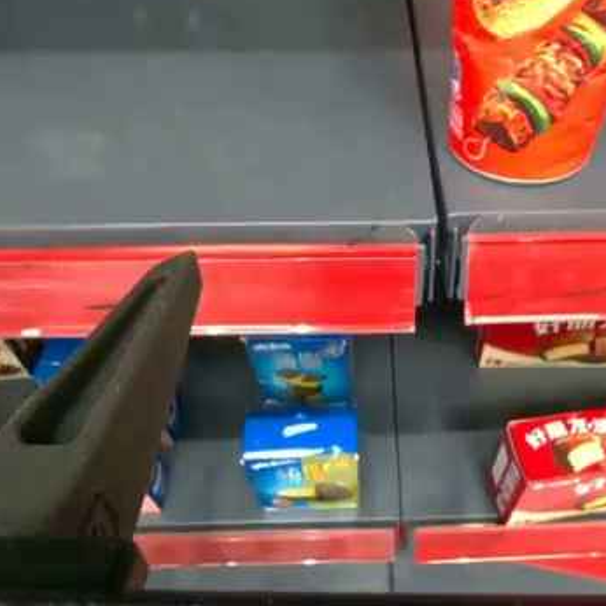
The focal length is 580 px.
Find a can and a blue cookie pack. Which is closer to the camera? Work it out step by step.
Can: at (543, 27), depth: about 20.6 cm
Blue cookie pack: at (298, 442), depth: about 49.5 cm
Compare the depths: 20.6 < 49.5
Answer: can
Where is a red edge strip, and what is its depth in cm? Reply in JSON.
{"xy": [286, 545], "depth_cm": 58.4}
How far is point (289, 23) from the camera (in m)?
0.35
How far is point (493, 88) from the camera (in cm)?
23.0
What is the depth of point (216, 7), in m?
0.36
